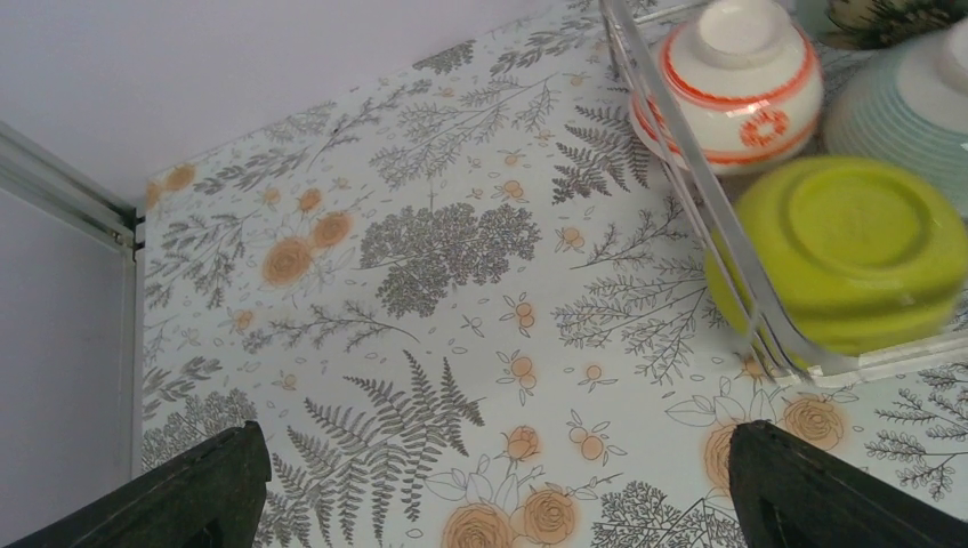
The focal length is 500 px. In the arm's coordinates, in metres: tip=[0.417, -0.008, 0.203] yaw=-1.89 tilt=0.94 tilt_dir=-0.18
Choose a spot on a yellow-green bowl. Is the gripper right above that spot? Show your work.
Yellow-green bowl: at (855, 231)
Spot straight below the gripper: (565, 503)
Error right in the image ≈ 0.143 m
Error up in the image ≈ 0.106 m
Image right, in the arm's axes = (cos(yaw), sin(yaw)) = (cos(-1.89), sin(-1.89)) = (-0.314, -0.949)
Image up, in the arm's axes = (-sin(yaw), cos(yaw)) = (0.949, -0.314)
Move = error right × image right + error up × image up = 0.143 × (-0.314, -0.949) + 0.106 × (0.949, -0.314) = (0.056, -0.169) m
Target = tip + move = (0.417, -0.008) + (0.056, -0.169) = (0.473, -0.177) m
Distance to move = √(0.056² + (-0.169)²) = 0.178 m
Lined up (within 0.02 m)? 0.178 ≥ 0.02, so no
